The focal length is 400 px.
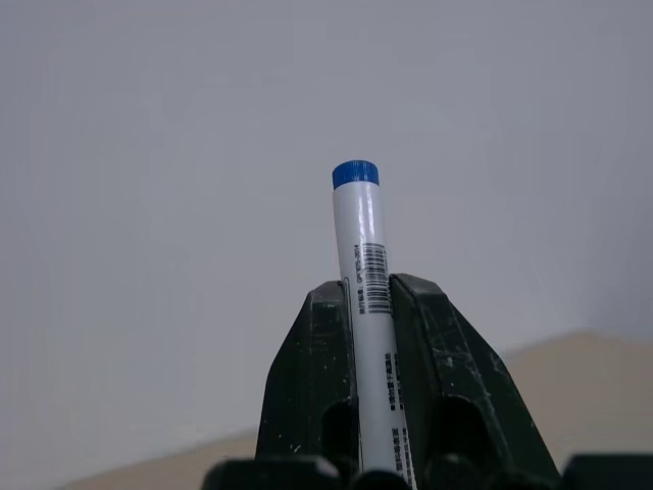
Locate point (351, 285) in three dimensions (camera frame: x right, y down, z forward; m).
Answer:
(0.006, 0.009, 0.096)

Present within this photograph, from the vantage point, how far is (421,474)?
6.8cm

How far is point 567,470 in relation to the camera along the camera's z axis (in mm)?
49

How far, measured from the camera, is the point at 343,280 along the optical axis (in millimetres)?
99

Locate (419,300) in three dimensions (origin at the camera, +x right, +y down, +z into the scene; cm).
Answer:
(1.8, 1.0, 7.7)

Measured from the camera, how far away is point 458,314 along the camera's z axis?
0.244 ft

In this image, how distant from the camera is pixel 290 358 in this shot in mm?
69

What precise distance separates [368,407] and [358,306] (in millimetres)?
22

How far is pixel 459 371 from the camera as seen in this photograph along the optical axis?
0.063 meters

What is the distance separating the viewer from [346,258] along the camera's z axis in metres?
0.100

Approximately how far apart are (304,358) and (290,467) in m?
0.019

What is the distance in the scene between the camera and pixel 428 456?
0.213ft

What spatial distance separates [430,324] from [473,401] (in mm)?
15

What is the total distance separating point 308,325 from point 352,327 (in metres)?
0.021

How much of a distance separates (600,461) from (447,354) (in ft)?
0.077

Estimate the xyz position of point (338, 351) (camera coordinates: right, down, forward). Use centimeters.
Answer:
(0.2, 1.7, 6.7)

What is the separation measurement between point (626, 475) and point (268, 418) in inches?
1.82

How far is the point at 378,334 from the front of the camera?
89mm
